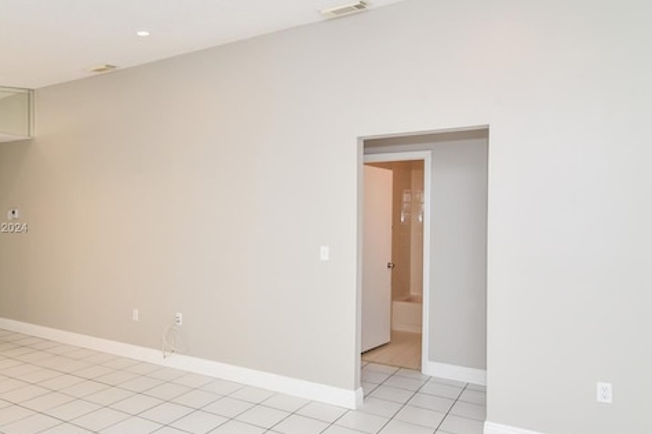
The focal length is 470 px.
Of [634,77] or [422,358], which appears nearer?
[634,77]

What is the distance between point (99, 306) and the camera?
509 centimetres

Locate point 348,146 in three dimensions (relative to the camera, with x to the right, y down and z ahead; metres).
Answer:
(0.17, -0.56, 3.78)

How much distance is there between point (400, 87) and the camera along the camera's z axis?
3.58 m

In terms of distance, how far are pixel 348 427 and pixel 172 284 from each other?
2.28m

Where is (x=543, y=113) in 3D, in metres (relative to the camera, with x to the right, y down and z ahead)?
(1.38, -0.66, 3.11)

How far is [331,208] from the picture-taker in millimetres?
3833

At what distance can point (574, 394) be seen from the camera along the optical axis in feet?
9.75

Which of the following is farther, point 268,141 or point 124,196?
point 124,196

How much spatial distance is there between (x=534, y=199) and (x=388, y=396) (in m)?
2.04

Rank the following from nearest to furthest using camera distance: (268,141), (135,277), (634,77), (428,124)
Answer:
(634,77) → (428,124) → (268,141) → (135,277)

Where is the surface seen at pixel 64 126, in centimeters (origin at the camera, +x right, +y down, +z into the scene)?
(-314, -109, 543)

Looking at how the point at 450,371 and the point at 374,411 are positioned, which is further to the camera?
the point at 450,371

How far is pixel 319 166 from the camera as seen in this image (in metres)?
3.88

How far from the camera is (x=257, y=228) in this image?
4156 millimetres

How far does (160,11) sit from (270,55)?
3.21 feet

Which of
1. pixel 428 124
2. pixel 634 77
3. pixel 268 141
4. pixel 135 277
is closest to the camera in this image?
pixel 634 77

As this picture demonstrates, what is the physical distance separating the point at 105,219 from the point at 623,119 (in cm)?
477

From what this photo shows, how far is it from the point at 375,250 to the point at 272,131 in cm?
205

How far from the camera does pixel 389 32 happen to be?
3.62 metres

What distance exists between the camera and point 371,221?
17.6ft

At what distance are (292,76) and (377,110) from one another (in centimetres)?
84

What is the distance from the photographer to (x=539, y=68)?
10.3 ft
